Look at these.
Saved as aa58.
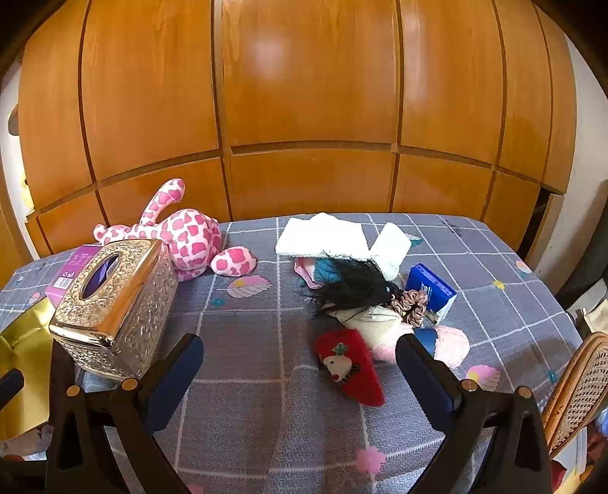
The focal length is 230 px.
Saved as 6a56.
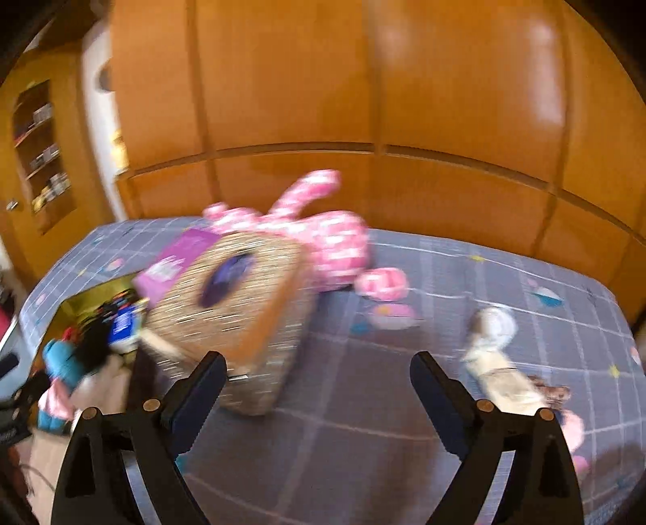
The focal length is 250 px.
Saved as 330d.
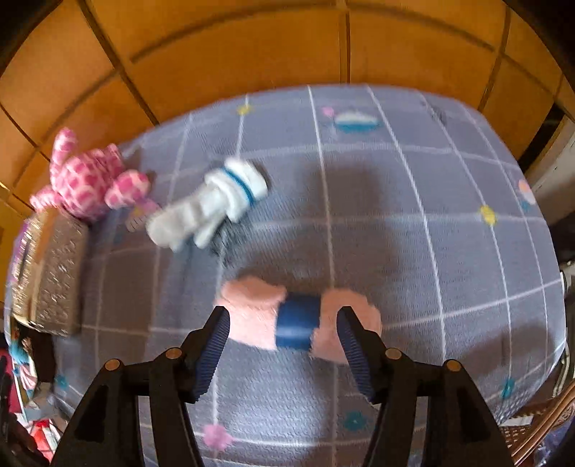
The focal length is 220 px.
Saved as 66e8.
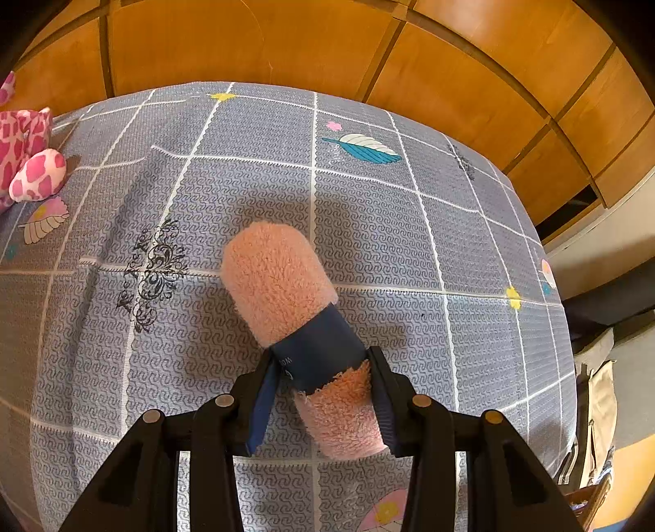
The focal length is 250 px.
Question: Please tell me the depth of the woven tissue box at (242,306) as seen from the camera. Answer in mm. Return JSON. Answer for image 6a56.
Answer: {"estimate_mm": 187}

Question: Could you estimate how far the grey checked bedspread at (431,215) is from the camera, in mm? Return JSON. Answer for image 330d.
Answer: {"estimate_mm": 187}

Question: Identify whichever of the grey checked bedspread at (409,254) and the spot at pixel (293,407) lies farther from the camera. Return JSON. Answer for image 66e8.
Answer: {"estimate": "grey checked bedspread at (409,254)"}

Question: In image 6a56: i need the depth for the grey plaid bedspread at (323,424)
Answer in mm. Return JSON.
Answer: {"estimate_mm": 206}

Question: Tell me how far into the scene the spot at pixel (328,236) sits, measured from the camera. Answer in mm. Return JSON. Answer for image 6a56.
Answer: {"estimate_mm": 266}

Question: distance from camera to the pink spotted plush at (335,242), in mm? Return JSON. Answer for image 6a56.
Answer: {"estimate_mm": 266}

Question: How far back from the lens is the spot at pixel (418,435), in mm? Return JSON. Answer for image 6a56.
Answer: {"estimate_mm": 188}

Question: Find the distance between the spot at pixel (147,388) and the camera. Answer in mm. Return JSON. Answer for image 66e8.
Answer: {"estimate_mm": 100}

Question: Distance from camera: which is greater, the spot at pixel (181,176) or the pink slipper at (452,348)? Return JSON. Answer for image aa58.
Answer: {"estimate": "spot at pixel (181,176)"}

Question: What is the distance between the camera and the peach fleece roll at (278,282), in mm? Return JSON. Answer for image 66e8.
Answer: {"estimate_mm": 106}

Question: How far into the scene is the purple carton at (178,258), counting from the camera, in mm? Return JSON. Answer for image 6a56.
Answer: {"estimate_mm": 257}

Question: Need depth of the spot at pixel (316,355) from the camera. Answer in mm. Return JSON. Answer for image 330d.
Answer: {"estimate_mm": 137}

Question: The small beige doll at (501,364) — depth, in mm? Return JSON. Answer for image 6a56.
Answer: {"estimate_mm": 202}

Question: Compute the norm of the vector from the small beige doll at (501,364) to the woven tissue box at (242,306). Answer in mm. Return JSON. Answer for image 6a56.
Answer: {"estimate_mm": 264}

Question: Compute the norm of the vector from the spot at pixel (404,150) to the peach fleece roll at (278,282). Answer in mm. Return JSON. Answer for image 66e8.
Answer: {"estimate_mm": 231}

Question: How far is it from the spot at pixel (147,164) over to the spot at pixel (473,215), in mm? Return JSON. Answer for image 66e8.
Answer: {"estimate_mm": 319}

